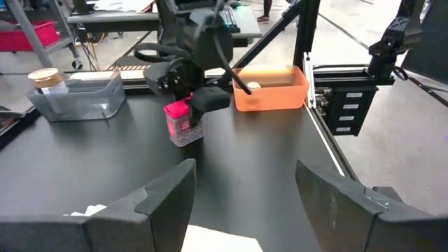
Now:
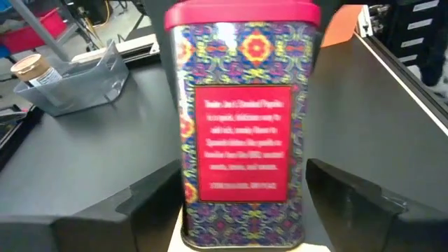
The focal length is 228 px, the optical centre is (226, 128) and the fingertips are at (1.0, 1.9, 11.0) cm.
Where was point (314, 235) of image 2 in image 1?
[243, 229]
